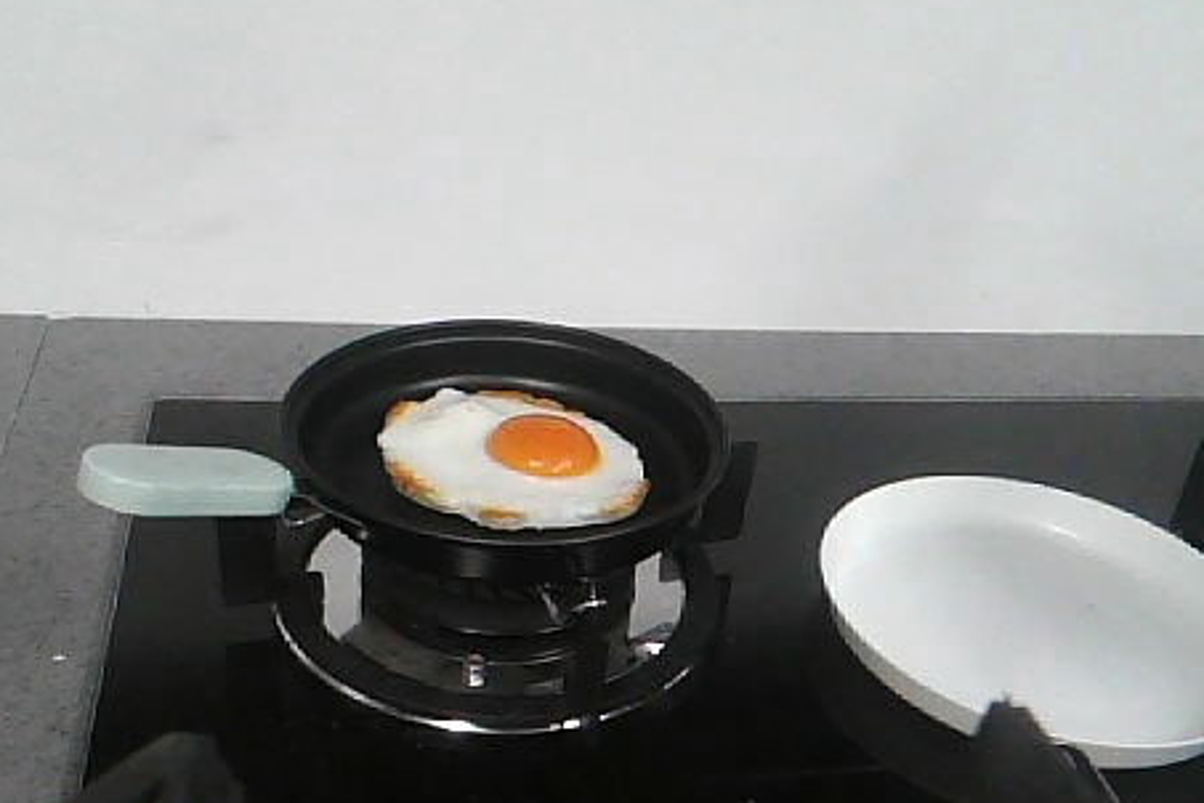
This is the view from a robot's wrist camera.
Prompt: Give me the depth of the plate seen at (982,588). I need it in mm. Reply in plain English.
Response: The camera sees the plate seen at (982,588) at a depth of 571 millimeters.

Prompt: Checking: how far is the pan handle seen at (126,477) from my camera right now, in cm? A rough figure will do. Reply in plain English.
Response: The estimated depth of the pan handle seen at (126,477) from the camera is 37 centimeters.

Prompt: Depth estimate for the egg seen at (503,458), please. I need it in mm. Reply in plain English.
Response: Measured from the camera, the egg seen at (503,458) is 481 millimeters away.

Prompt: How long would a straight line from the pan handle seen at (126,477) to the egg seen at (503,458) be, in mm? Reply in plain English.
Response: The real-world distance between the pan handle seen at (126,477) and the egg seen at (503,458) is approximately 148 millimeters.

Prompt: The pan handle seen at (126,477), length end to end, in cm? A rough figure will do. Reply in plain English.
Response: In real life, the pan handle seen at (126,477) is about 6 centimeters long.

